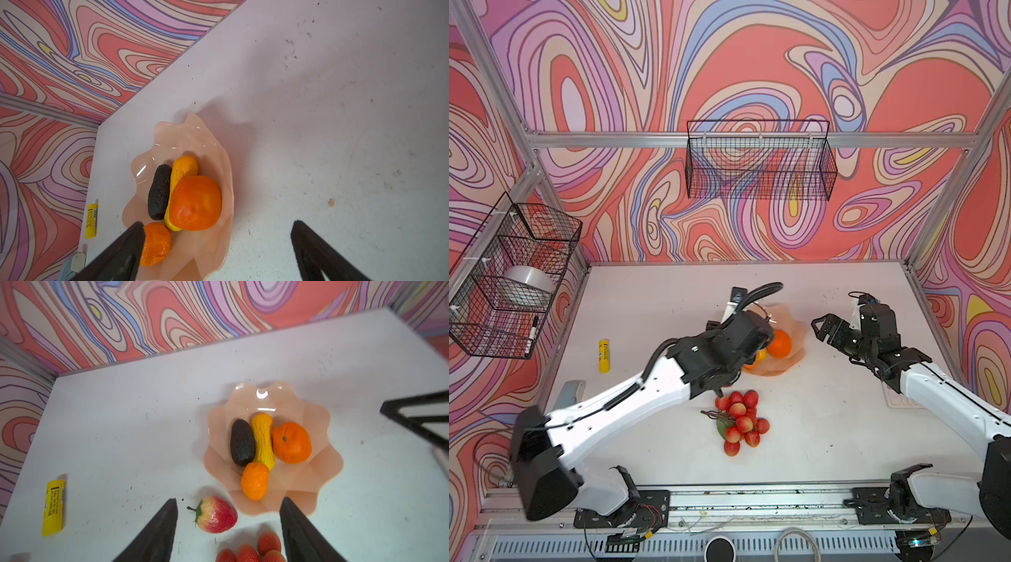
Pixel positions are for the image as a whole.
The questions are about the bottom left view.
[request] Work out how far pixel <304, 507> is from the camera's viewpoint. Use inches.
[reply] Pixel <304, 507> sits about 9.7 in away.
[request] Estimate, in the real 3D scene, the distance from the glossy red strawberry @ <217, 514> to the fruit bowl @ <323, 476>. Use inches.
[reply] About 7.6 in.
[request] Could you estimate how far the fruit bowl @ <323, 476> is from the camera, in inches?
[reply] Around 10.8 in.
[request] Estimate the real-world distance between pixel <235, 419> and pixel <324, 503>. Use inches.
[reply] It's about 9.1 in.
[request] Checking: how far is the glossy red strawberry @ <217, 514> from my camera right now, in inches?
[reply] Approximately 10.5 in.
